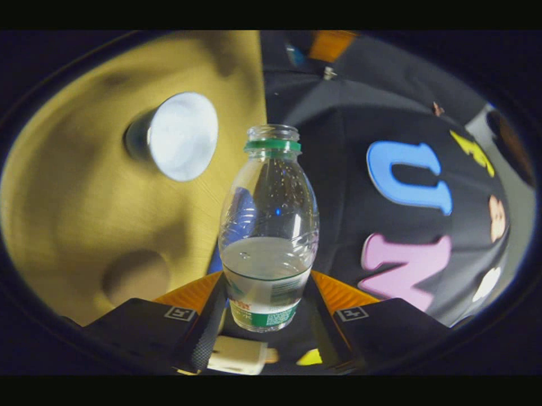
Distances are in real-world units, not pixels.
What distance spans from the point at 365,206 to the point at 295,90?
449 mm

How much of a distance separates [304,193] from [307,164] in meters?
0.418

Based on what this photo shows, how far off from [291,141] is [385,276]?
0.505 meters

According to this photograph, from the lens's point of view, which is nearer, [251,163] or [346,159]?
[251,163]

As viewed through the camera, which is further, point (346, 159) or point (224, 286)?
point (346, 159)

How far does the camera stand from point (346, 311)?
0.070m

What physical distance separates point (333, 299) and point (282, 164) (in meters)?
0.095

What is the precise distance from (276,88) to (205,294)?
0.608m

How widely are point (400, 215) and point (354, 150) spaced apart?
0.260 meters

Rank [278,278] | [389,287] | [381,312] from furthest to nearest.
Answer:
[389,287]
[278,278]
[381,312]

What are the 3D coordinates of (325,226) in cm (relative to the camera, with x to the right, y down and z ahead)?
(15.7, 7.6, 49.5)

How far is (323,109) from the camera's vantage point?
1.482 ft

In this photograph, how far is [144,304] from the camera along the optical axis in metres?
0.062

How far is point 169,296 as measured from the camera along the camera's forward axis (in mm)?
84

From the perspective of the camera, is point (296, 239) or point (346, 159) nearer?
point (296, 239)

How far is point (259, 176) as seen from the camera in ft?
0.310

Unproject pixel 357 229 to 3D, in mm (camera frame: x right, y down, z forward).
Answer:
(251, 86, 473)

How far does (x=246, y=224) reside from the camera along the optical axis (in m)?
0.092

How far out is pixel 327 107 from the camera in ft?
1.469

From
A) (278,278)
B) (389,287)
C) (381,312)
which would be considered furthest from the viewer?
(389,287)

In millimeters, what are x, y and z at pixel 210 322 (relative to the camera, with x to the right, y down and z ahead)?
(-31, 69, 68)

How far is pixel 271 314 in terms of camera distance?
0.339 ft

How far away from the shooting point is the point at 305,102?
458mm
